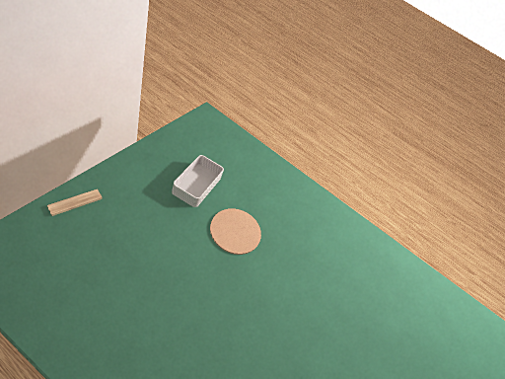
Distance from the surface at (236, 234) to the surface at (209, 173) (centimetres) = 15.4
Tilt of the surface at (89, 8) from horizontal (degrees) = 90
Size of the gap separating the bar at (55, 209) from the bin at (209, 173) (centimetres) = 12.6
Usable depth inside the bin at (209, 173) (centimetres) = 2.7
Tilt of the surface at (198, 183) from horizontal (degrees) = 0
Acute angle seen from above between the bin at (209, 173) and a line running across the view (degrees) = 63
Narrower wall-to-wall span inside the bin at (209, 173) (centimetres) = 5.6
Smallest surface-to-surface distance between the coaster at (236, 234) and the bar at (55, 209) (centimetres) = 20.0
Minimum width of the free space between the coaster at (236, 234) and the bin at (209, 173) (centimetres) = 3.9
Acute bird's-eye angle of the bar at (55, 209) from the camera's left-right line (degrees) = 38
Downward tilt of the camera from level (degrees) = 47
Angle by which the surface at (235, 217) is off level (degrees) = 0
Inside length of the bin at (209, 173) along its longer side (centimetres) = 10.0
